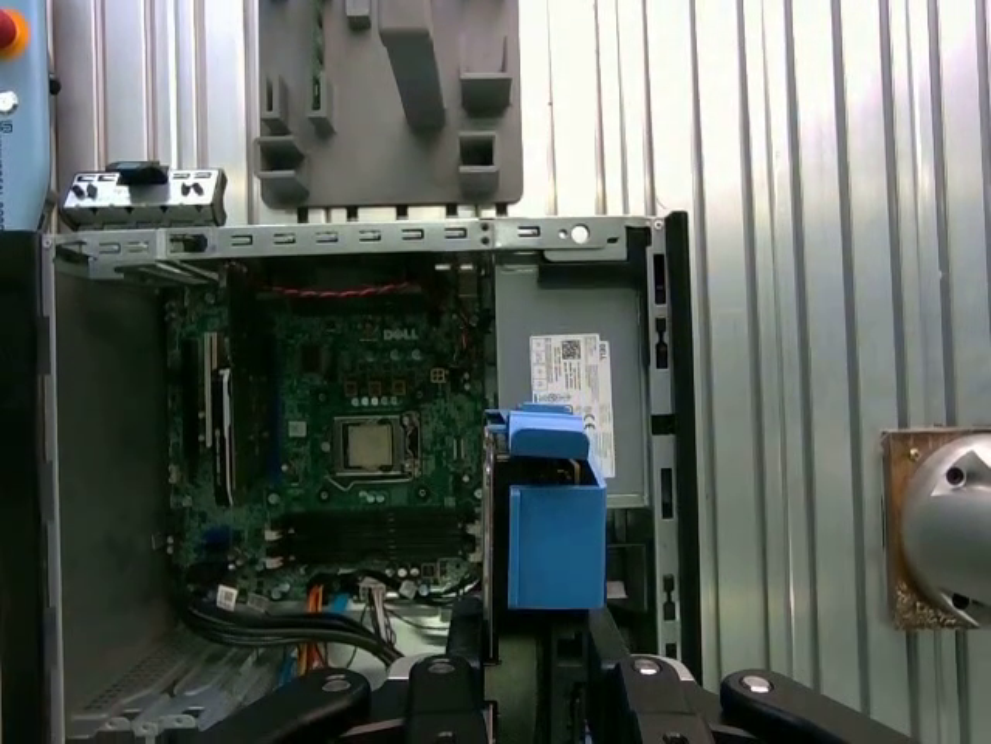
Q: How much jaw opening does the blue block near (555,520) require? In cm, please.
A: 2.0 cm
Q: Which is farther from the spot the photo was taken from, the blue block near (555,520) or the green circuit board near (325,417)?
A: The green circuit board
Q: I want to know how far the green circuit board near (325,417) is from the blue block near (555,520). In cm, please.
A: 36.8 cm
